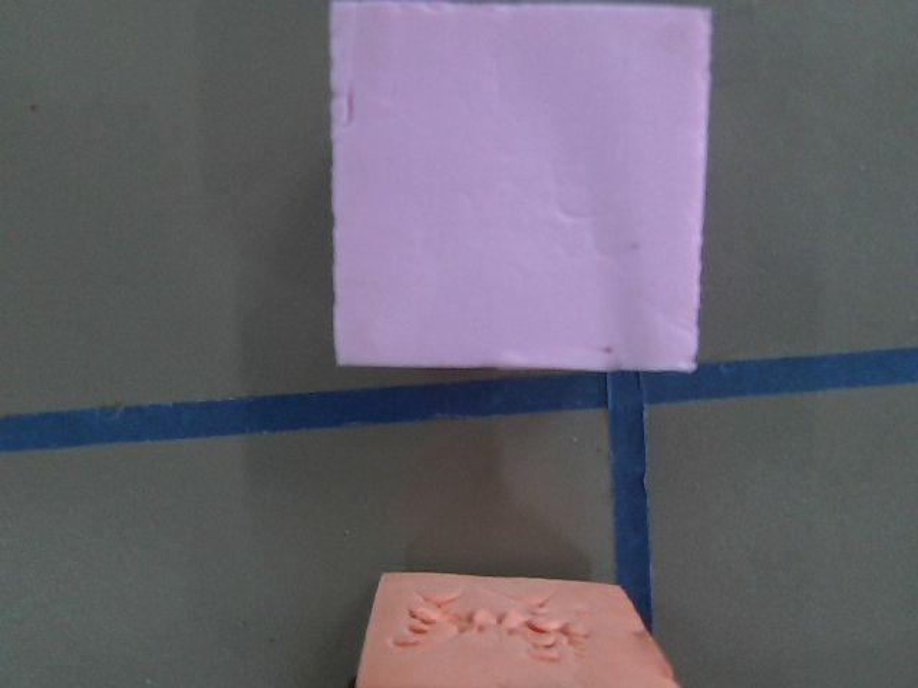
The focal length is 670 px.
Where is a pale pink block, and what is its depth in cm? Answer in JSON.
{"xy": [521, 144], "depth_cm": 10.9}
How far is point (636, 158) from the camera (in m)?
0.11
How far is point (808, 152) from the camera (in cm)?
16.9
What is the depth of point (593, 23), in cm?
10.7
